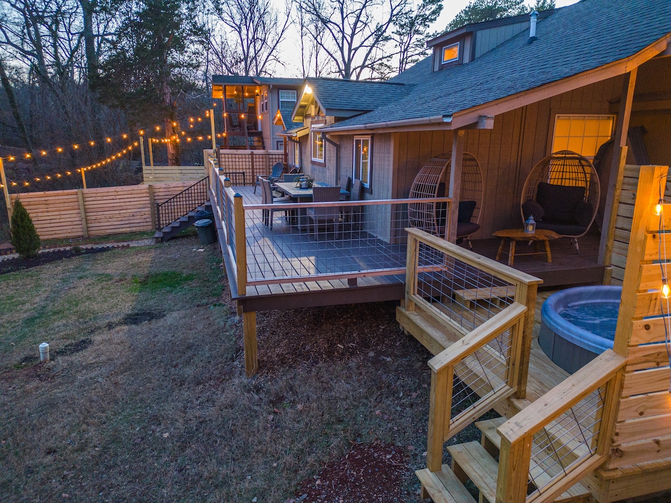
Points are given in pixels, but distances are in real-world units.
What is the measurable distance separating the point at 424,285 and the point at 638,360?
3.00 meters

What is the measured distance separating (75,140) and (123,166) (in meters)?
2.39

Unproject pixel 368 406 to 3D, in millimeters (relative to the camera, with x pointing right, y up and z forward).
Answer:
(337, -1597, 4520)

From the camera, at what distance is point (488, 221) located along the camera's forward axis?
23.8ft

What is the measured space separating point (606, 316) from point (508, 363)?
177 centimetres

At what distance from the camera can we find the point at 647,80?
6.70 m

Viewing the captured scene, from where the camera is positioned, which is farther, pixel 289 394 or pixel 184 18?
pixel 184 18

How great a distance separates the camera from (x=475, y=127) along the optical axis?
4801 mm

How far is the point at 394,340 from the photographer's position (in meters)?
5.71

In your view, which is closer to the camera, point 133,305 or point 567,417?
point 567,417

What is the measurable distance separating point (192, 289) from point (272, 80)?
1290 centimetres

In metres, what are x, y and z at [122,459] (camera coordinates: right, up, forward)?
(-1.96, -1.92, 4.05)

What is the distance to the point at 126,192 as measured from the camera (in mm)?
14656

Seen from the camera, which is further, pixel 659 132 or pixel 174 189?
pixel 174 189

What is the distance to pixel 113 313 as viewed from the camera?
757cm

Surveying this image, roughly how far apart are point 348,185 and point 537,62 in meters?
4.04

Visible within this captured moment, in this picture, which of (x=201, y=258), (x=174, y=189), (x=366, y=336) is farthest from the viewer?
(x=174, y=189)

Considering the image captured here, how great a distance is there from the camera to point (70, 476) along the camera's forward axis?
3871 mm

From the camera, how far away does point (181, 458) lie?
402 centimetres

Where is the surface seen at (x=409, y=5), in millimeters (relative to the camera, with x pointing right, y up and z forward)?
(4059, 13565, 24234)

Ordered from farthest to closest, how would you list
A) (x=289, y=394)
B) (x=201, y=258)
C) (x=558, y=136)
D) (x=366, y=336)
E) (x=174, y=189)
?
(x=174, y=189), (x=201, y=258), (x=558, y=136), (x=366, y=336), (x=289, y=394)

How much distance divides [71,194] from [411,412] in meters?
13.6

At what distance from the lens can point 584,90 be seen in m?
7.08
